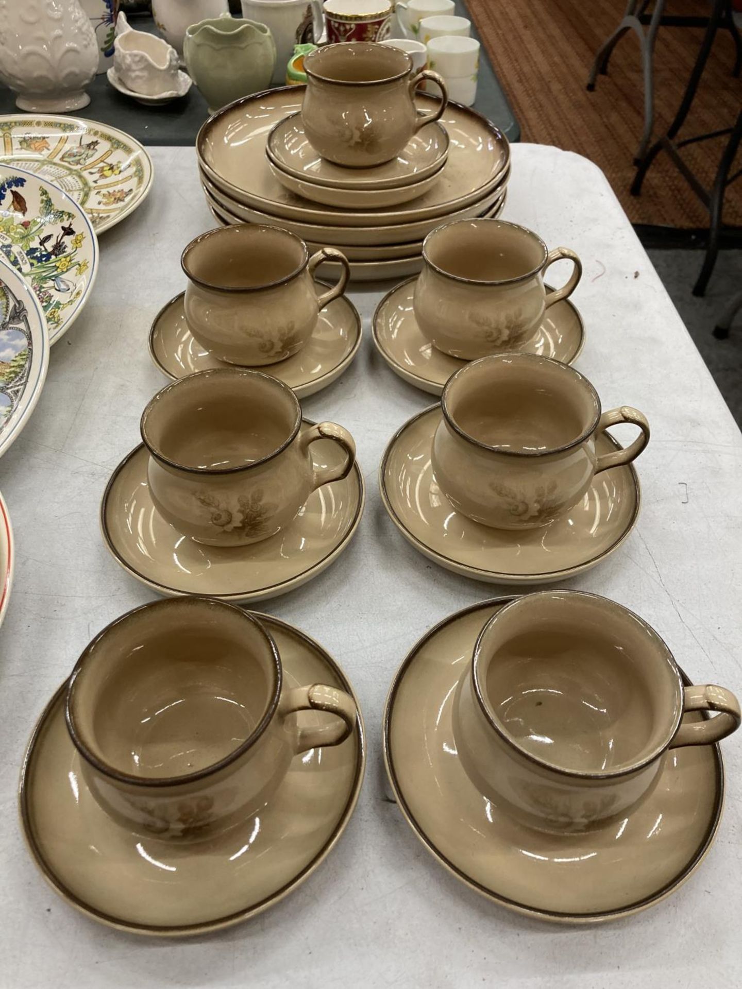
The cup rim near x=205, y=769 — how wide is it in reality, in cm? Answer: 7.7 centimetres
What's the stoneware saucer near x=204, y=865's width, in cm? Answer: 15.4 centimetres
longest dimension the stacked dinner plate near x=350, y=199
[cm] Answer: 23.8 centimetres
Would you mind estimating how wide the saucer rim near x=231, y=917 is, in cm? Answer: 15.3 centimetres
